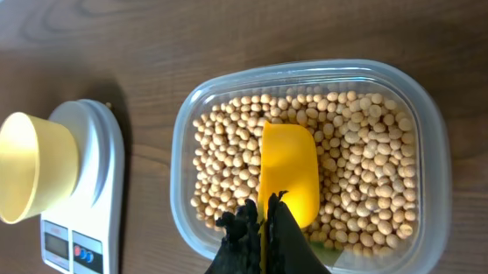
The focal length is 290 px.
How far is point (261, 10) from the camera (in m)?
0.26
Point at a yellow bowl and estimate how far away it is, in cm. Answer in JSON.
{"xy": [42, 162], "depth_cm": 27.9}
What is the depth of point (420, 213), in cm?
12.6
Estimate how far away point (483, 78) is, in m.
0.17
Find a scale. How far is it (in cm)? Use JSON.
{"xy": [79, 222], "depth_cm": 34.0}
